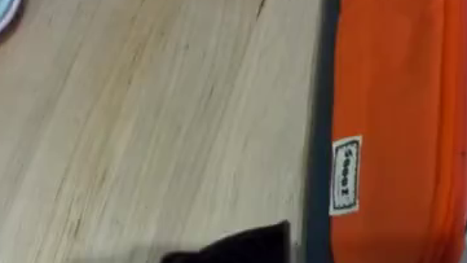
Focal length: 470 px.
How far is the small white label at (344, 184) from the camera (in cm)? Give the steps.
Real size ≈ 3.7 cm
Edge pixels: (343, 213), (347, 137)
Apparent size = sqrt((347 - 343)^2 + (213 - 137)^2) = 76 px
Distance from the camera = focal length * real size / apparent size = 470 * 3.7 / 76 = 22.9 cm
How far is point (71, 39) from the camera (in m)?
0.274
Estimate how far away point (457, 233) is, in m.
0.192
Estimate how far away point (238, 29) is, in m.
0.285
